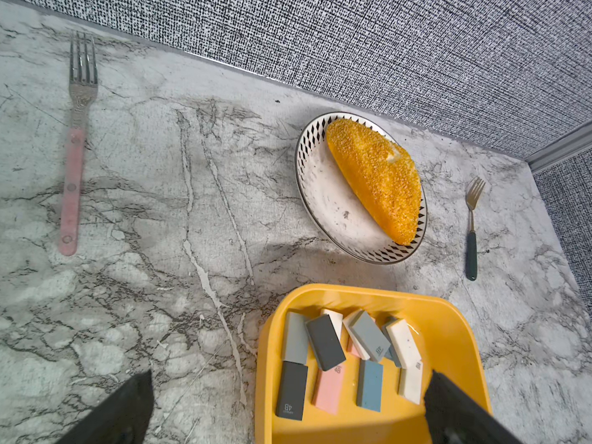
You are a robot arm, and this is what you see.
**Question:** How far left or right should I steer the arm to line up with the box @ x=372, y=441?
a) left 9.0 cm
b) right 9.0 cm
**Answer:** b) right 9.0 cm

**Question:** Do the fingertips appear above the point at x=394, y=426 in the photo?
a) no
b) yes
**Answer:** b) yes

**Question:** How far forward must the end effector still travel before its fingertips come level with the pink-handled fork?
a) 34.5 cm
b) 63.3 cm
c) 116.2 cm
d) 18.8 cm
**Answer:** d) 18.8 cm

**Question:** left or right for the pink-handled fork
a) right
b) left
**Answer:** b) left

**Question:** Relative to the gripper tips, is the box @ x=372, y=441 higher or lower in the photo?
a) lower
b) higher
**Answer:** a) lower

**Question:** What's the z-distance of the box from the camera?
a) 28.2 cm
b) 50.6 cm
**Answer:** a) 28.2 cm

